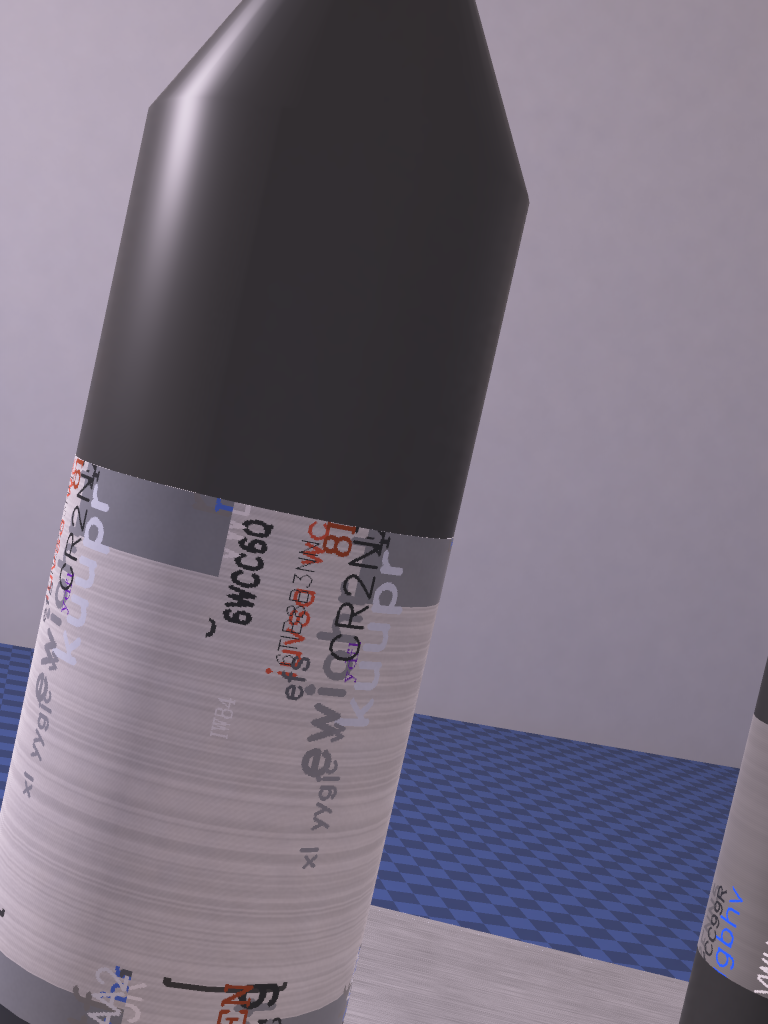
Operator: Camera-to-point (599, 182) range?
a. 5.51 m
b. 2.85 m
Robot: b
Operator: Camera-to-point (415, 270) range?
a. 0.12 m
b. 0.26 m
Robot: b
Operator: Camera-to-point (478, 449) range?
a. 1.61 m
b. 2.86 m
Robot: b
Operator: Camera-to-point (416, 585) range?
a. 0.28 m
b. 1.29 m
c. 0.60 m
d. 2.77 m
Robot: a
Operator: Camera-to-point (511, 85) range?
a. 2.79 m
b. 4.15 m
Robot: a
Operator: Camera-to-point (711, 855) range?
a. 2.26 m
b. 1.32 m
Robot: a
